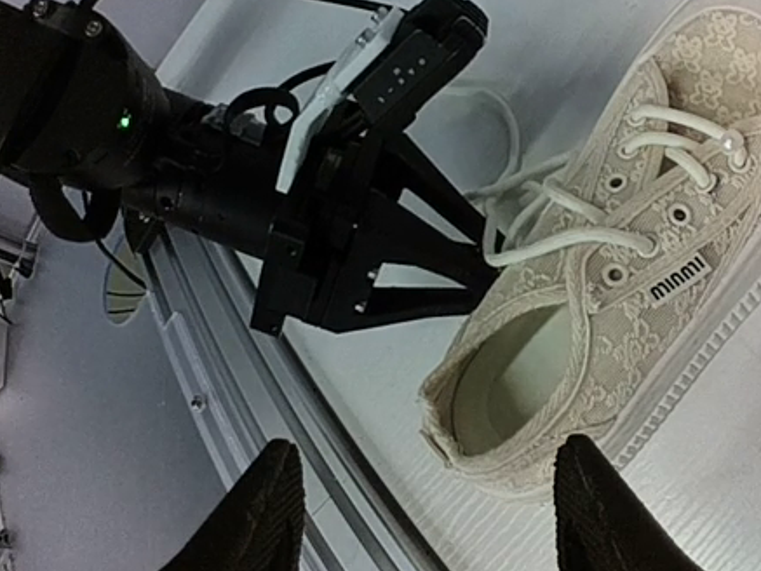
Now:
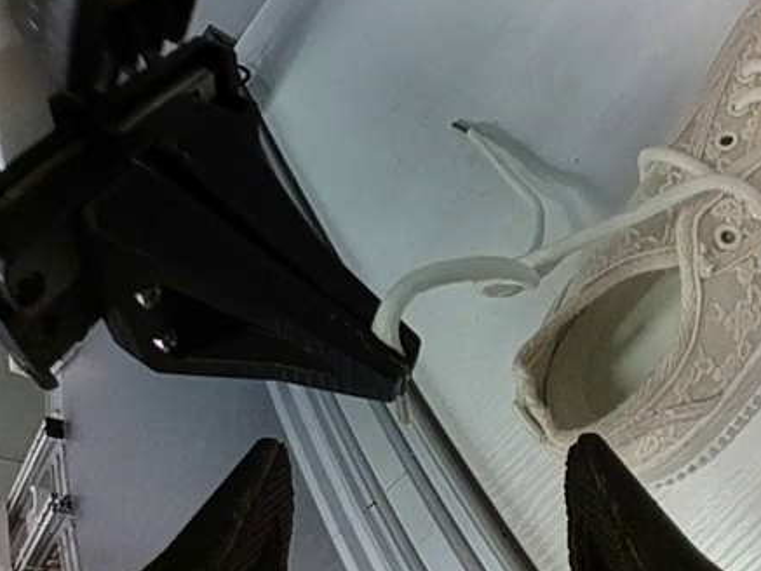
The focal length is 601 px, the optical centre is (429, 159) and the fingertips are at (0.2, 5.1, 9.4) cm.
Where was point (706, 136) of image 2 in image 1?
[596, 178]
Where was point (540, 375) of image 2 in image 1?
[445, 404]
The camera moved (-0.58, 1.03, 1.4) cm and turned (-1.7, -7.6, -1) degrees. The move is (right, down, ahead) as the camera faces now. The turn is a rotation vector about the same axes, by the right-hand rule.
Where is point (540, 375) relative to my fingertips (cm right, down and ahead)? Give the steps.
Match in image 1: (445, 404)
Lens distortion: too large to triangulate
Depth by eye ≈ 18.0 cm
Right of the camera ≈ 3.5 cm
Down from the camera ≈ 6.8 cm
From the fingertips = (right, down, depth) - fingertips = (3.5, 6.8, 18.0) - (0.2, 5.1, 9.4) = (3.3, 1.7, 8.6) cm
Between the fingers? no
